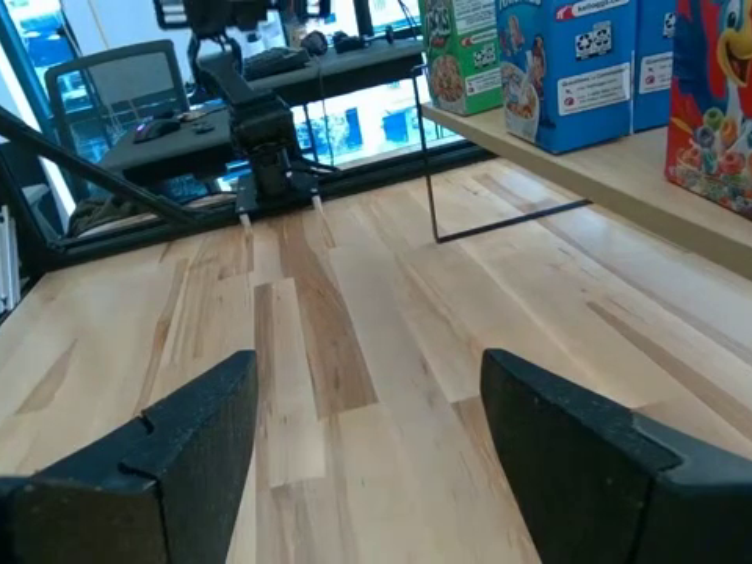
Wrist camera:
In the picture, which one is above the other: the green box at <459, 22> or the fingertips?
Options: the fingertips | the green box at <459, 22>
the green box at <459, 22>
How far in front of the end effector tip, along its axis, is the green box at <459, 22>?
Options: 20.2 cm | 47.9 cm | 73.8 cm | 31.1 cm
31.1 cm
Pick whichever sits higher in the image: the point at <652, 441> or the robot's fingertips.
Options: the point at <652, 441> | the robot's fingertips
the robot's fingertips
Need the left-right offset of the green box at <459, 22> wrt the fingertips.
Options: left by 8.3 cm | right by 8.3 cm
right by 8.3 cm
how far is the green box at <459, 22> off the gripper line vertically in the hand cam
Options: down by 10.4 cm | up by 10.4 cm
up by 10.4 cm
